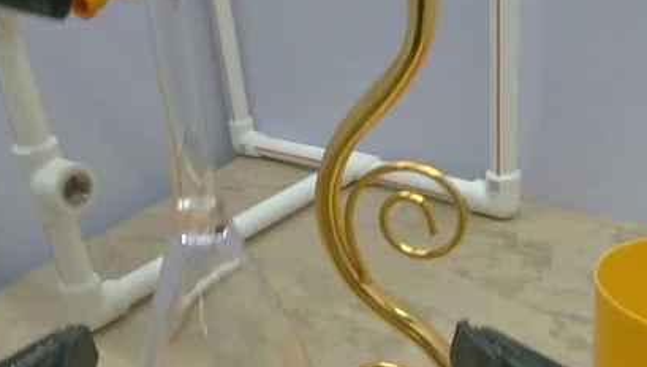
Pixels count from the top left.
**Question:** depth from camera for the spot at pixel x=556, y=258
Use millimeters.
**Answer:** 626

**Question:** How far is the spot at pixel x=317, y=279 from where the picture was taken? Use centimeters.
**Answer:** 62.7

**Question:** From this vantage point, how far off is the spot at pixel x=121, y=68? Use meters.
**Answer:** 0.774

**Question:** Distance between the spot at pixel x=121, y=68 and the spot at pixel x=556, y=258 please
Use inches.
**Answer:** 19.8

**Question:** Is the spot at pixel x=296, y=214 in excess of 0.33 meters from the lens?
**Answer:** Yes.

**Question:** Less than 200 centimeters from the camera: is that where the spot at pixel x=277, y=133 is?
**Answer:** Yes.

